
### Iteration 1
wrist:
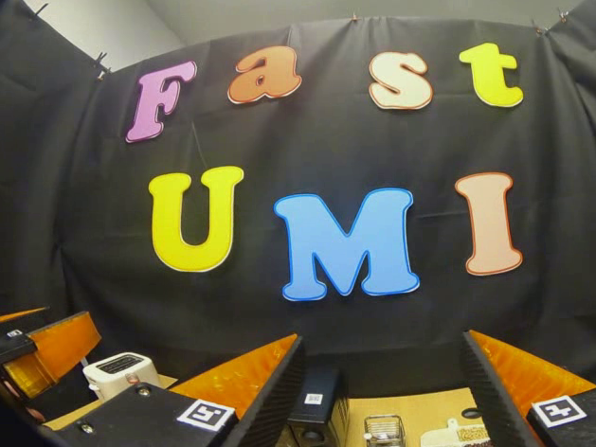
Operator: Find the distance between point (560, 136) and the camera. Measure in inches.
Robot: 25 in

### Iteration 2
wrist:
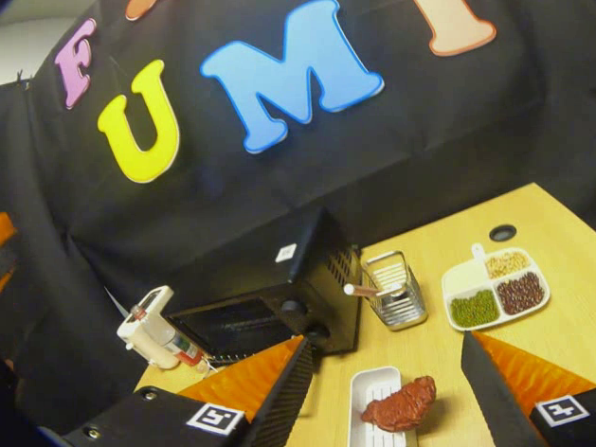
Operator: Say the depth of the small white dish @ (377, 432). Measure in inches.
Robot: 11 in
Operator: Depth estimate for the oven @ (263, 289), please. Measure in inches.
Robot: 17 in
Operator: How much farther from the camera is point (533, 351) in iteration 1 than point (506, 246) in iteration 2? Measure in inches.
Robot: 6 in
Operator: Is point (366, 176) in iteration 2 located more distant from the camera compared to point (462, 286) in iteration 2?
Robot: yes
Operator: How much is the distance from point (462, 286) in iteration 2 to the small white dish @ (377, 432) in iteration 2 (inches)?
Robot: 11 in
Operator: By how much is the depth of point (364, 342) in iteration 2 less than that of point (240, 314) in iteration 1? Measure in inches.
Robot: 13 in
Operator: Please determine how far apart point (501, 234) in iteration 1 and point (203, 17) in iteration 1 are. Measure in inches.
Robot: 94 in
